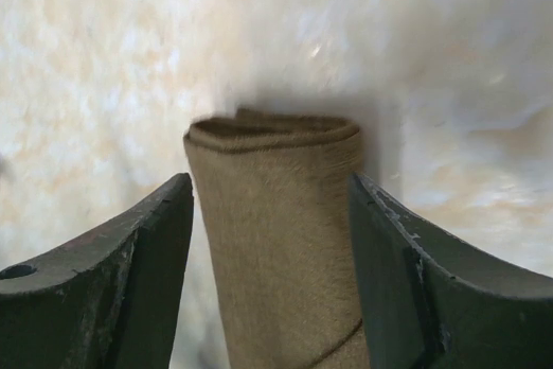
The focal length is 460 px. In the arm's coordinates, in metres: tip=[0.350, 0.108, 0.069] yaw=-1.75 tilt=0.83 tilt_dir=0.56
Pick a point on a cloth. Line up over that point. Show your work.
Cloth: at (273, 162)
Spot straight below the gripper: (323, 152)
Offset right in the picture ≈ -0.020 m
Offset up in the picture ≈ -0.008 m
Picture right, in the arm's axes = (cos(yaw), sin(yaw)) = (cos(-1.75), sin(-1.75)) = (-0.178, -0.984)
Picture up, in the arm's axes = (-sin(yaw), cos(yaw)) = (0.984, -0.178)
Move = offset right × picture right + offset up × picture up = -0.020 × (-0.178, -0.984) + (-0.008) × (0.984, -0.178) = (-0.004, 0.021) m
Goal = tip + move = (0.350, 0.108) + (-0.004, 0.021) = (0.346, 0.129) m
Length of the move = √((-0.004)² + 0.021²) = 0.021 m
Already lined up (within 0.02 m)? 0.021 ≥ 0.02, so no
